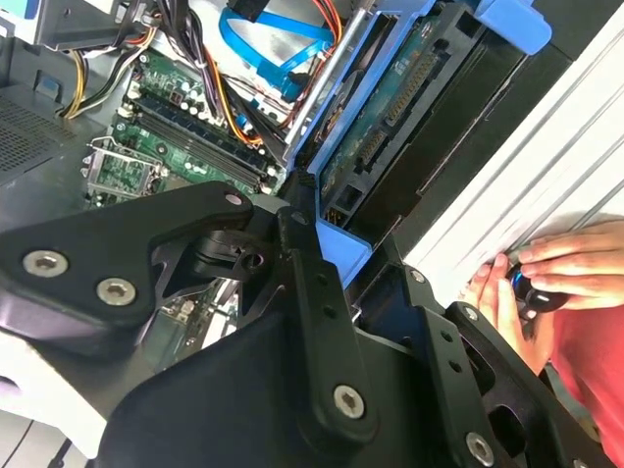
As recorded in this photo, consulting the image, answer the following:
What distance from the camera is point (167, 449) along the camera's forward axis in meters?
0.05

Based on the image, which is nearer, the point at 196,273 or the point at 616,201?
the point at 196,273

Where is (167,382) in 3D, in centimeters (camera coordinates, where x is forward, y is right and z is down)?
(6.0, -2.2, 2.3)

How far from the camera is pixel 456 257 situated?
0.46 meters

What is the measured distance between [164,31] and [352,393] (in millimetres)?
370

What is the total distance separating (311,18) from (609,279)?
0.38m

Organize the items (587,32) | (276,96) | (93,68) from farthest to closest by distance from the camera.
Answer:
(93,68)
(276,96)
(587,32)

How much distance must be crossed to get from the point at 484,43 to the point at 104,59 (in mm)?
365

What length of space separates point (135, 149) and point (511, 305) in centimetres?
42.9

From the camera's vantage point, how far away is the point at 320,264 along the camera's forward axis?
0.09m

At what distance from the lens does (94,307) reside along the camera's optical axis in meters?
0.06

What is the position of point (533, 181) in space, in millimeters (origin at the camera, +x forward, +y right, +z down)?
(409, 234, -56)

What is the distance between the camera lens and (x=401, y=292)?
114mm

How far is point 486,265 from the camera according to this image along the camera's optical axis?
0.46m

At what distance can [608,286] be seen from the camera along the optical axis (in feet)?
1.24

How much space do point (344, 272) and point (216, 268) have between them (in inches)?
1.74

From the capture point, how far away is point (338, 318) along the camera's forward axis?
79 mm

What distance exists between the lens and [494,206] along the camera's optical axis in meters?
0.42

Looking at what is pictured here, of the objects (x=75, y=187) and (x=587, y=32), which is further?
(x=75, y=187)

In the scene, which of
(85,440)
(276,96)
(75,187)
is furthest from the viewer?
(75,187)

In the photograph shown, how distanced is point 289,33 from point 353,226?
282mm

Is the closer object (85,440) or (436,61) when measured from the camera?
(85,440)

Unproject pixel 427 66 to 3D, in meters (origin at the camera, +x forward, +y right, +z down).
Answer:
(0.111, 0.033, -0.048)
